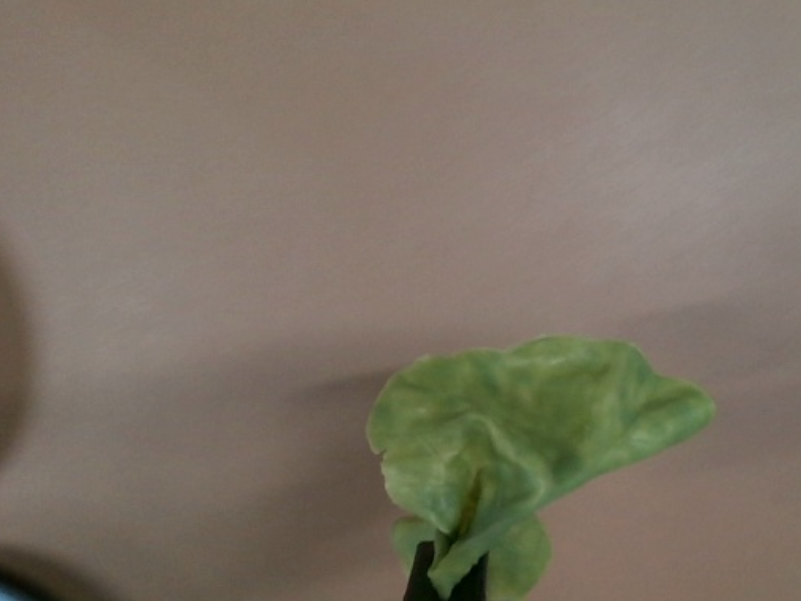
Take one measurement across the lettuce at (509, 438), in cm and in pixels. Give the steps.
Actual span ≈ 7.8 cm
Edges: (395, 547), (613, 340)
Span in the image = √((613 − 395)² + (547 − 340)²) = 301 px
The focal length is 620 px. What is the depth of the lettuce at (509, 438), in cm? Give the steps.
Distance from the camera = focal length × actual span ÷ span in the image = 620 × 7.8 ÷ 301 = 16.1 cm
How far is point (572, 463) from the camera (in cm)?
15.0
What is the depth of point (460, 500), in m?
0.15
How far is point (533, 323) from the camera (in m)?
0.30
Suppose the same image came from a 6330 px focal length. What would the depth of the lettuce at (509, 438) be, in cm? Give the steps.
Distance from the camera = focal length × actual span ÷ span in the image = 6330 × 7.8 ÷ 301 = 164.0 cm
